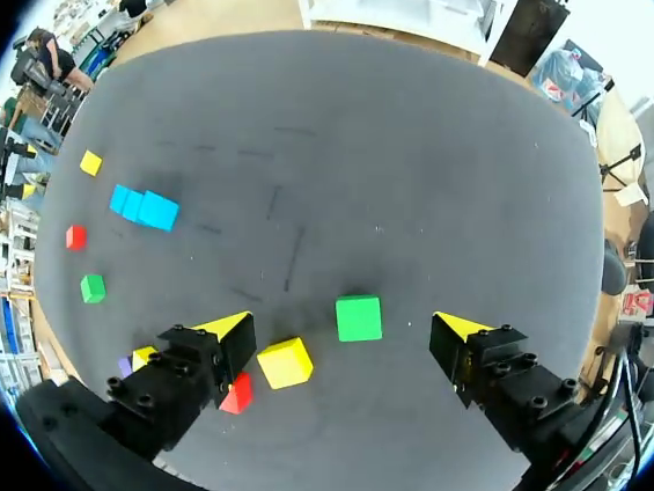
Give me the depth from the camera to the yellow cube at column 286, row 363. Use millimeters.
155 mm
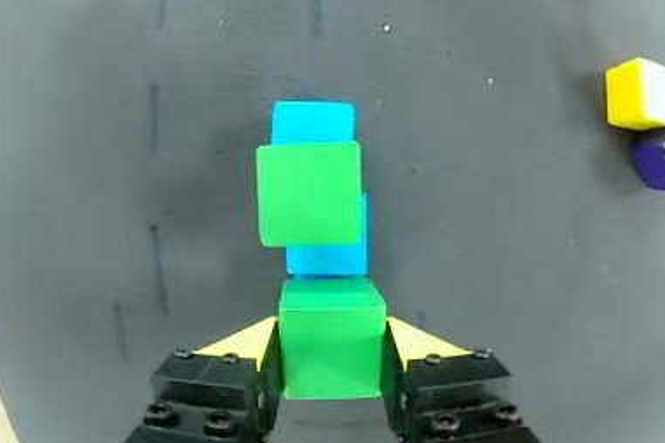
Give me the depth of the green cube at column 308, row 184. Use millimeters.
104 mm
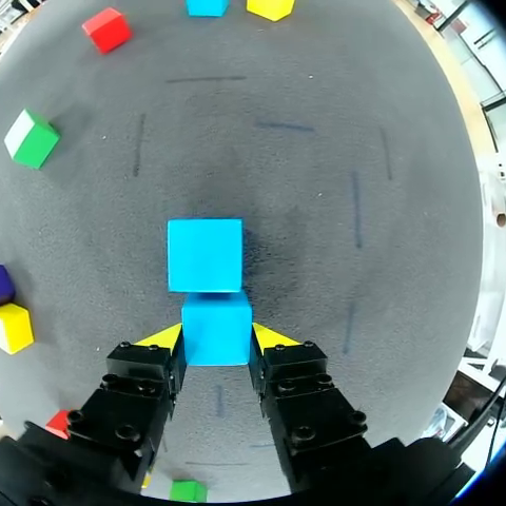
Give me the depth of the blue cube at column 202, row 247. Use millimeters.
87 mm
